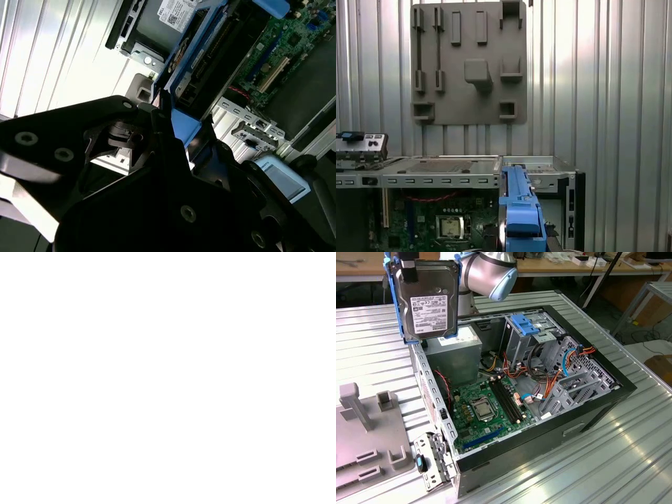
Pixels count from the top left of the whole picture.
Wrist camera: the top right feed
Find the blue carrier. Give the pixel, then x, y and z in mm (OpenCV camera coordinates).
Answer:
(521, 226), at (9, 51, 127)

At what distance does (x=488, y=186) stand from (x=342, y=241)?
260 mm

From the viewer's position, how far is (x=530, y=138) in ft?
1.540

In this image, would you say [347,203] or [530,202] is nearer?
[530,202]

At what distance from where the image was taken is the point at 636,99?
0.465m

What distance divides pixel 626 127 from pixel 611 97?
0.061 meters

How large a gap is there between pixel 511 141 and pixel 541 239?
34.4 centimetres

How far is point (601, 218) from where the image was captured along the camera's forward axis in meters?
0.467

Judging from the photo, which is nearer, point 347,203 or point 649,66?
point 347,203

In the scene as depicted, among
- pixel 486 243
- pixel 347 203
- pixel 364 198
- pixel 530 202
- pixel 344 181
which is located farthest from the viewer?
pixel 364 198

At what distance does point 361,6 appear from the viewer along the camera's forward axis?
1.544ft

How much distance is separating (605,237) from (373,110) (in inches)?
19.60

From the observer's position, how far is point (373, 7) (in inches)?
18.53

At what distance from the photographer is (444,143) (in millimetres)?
471

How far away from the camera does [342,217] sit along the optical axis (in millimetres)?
373

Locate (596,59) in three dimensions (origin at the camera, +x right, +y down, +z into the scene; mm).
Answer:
(168, -121, 466)

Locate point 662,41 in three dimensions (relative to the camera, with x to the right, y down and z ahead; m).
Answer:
(0.287, -0.153, 0.464)

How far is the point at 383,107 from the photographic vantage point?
0.473 m
